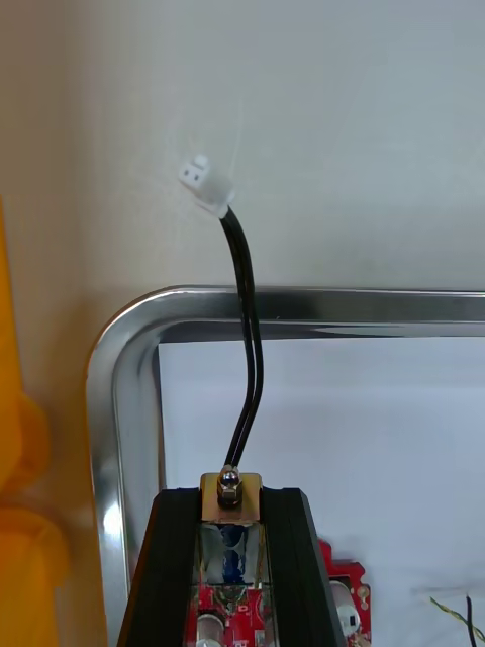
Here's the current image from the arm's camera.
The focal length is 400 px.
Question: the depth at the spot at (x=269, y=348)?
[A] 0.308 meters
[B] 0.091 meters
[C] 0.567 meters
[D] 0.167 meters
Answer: [D] 0.167 meters

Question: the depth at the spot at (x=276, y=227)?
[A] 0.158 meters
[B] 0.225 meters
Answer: [A] 0.158 meters

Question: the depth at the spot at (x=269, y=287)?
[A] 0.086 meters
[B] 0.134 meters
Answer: [B] 0.134 meters

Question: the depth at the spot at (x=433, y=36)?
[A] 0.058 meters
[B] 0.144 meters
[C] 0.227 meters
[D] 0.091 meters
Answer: [B] 0.144 meters

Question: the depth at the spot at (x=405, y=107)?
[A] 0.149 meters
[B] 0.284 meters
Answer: [A] 0.149 meters

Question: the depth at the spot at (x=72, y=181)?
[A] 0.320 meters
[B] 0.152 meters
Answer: [B] 0.152 meters

